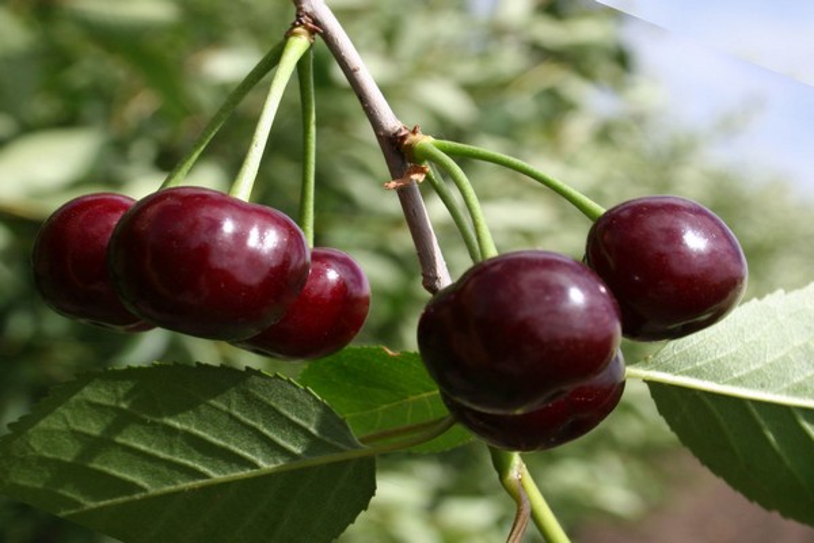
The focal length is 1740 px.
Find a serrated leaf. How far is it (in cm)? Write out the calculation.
Location: (381, 392)
Edge pixels: (309, 364), (470, 436)
Apparent span = √((470 - 309)² + (436 - 364)²) = 176 px
Real span ≈ 2.6 cm
Depth = focal length · real span / apparent span = 1740 · 2.6 / 176 = 25.7 cm
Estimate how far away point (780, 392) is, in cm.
25.8
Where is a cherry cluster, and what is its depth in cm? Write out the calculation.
Location: (198, 273)
Edge pixels: (35, 240), (366, 303)
Apparent span = √((366 - 35)² + (303 - 240)²) = 337 px
Real span ≈ 4.2 cm
Depth = focal length · real span / apparent span = 1740 · 4.2 / 337 = 21.7 cm
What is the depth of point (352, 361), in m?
0.26
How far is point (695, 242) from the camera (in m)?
0.23
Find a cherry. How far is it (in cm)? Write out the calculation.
Location: (518, 331)
Edge pixels: (423, 356), (613, 304)
Apparent span = √((613 - 423)² + (356 - 304)²) = 197 px
Real span ≈ 2.3 cm
Depth = focal length · real span / apparent span = 1740 · 2.3 / 197 = 20.3 cm
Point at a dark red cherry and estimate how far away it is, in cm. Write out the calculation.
Location: (208, 262)
Edge pixels: (109, 251), (307, 274)
Apparent span = √((307 - 109)² + (274 - 251)²) = 199 px
Real span ≈ 2.5 cm
Depth = focal length · real span / apparent span = 1740 · 2.5 / 199 = 21.9 cm
